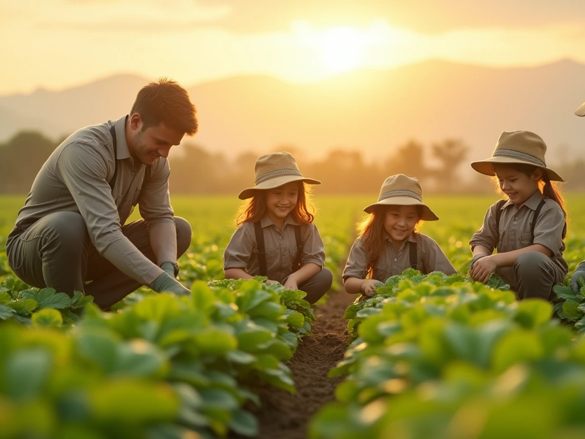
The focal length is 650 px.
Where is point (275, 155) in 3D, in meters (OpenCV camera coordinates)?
(-0.13, -0.51, 5.19)

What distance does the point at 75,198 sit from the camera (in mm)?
4365

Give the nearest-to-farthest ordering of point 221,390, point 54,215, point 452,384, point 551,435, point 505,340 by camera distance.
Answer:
point 551,435 < point 452,384 < point 505,340 < point 221,390 < point 54,215

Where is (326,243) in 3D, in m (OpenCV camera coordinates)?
(0.58, 0.40, 10.78)

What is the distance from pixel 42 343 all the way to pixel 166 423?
0.40 meters

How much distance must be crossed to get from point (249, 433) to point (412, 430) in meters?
1.24

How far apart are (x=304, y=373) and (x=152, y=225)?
1.96 metres

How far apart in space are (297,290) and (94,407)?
117 inches

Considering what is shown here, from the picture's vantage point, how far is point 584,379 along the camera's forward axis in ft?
4.62

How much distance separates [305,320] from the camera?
4823mm

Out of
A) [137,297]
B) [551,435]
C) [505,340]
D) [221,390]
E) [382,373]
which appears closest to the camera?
[551,435]

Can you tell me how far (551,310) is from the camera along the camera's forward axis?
2384mm

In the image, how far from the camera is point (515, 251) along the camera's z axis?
15.0 feet

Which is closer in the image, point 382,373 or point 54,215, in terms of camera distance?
point 382,373

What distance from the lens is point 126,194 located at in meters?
4.89

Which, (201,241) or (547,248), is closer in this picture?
(547,248)

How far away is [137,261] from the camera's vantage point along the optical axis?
12.8ft

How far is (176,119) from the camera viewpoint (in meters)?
4.22

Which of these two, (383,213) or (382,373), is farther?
(383,213)

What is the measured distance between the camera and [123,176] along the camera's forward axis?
4.73 meters

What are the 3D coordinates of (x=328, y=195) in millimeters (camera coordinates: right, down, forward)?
(4203, -2782, 75778)

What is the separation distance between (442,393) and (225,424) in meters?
1.29

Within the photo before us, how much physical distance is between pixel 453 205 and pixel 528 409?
40963mm
